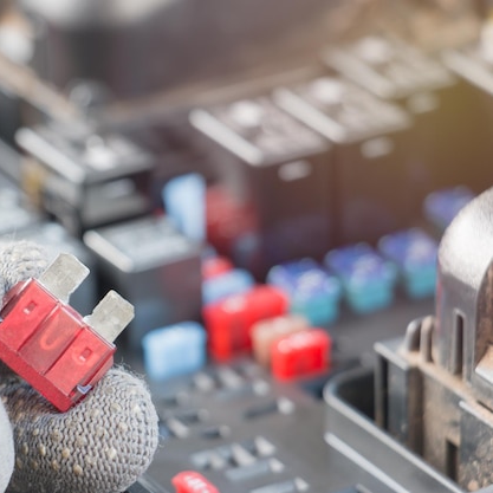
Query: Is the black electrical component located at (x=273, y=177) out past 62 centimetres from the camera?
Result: No.
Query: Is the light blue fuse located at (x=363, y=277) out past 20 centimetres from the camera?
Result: Yes.
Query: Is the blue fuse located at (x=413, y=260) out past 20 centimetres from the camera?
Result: Yes.
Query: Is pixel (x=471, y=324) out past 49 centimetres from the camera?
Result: No.
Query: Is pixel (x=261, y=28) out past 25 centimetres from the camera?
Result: Yes.
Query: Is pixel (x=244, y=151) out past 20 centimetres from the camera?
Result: Yes.
